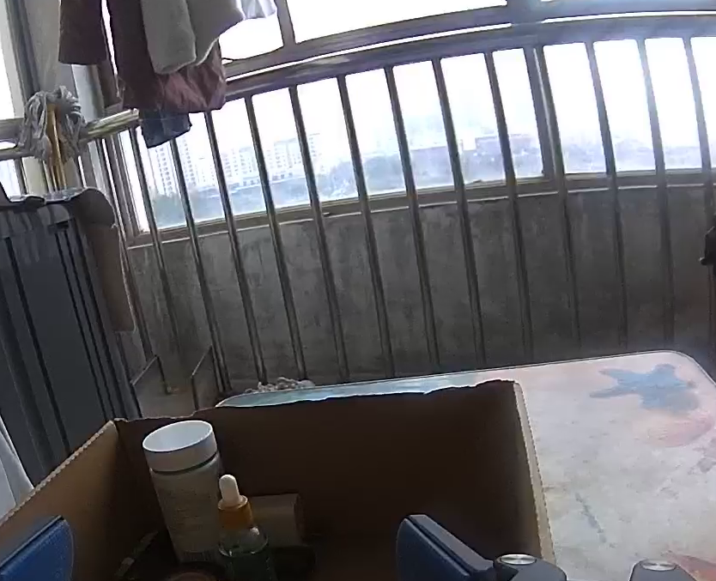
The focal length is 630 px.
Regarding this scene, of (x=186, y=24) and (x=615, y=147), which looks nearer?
(x=186, y=24)

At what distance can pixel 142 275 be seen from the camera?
6.903ft

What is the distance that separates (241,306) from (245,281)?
93 mm

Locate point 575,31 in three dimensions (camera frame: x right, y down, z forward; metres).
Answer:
(0.603, -0.700, 1.574)

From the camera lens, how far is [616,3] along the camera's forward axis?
157.2 cm

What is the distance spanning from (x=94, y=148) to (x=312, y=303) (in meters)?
1.008

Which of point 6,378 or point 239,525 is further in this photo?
point 6,378

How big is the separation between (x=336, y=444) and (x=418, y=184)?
1.449 meters

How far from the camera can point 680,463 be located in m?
0.489

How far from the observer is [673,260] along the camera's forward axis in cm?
166.9

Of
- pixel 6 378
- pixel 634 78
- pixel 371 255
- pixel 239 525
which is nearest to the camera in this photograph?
pixel 239 525

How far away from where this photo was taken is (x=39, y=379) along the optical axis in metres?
1.263

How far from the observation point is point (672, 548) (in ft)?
1.258

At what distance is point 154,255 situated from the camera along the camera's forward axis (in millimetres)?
2146

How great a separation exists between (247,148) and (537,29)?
0.952 meters

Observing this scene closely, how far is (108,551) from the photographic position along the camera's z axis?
0.434 meters

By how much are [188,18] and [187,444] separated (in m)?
1.201

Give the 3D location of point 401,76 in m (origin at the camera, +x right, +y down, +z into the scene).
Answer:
(0.138, -0.608, 1.774)

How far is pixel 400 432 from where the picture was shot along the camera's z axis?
0.465m

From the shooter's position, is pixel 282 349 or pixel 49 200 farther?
pixel 282 349

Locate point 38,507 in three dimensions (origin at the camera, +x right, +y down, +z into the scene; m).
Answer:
(-0.208, 0.141, 0.369)

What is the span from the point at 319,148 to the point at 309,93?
0.169 m

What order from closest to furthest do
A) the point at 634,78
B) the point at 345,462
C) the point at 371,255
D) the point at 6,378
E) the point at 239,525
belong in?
1. the point at 239,525
2. the point at 345,462
3. the point at 6,378
4. the point at 634,78
5. the point at 371,255
